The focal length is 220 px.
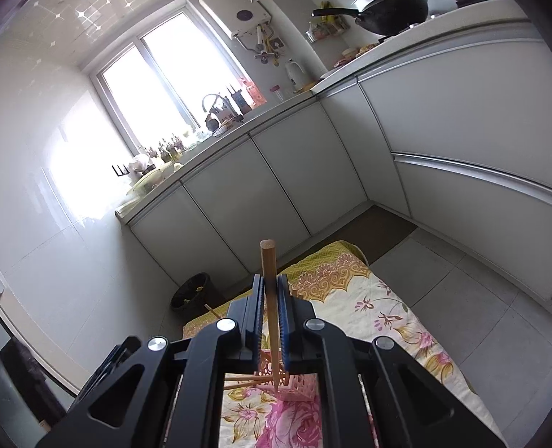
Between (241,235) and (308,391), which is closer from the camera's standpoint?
(308,391)

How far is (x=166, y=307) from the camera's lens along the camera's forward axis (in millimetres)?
953

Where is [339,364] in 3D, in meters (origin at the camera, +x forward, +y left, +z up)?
(0.058, -0.020, -0.044)

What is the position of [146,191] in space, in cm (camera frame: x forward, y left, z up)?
(115.0, 76.4, 19.8)

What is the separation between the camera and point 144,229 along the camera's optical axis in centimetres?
103.9

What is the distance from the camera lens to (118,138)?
4.451 ft

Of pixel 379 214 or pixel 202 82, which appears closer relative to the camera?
pixel 379 214

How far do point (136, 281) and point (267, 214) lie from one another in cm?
73.5

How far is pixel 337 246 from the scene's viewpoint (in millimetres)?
640

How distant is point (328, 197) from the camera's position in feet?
3.857

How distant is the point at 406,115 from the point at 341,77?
289 mm

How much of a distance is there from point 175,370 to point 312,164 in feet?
3.663

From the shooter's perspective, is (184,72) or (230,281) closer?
(230,281)

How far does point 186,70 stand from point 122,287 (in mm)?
1618

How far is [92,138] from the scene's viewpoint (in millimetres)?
988

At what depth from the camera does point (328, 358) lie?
0.202ft

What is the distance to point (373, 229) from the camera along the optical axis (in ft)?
3.652

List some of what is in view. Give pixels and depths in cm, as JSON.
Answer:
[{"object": "chopstick", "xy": [267, 255], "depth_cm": 12.8}, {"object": "basket", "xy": [300, 385], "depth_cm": 28.6}]
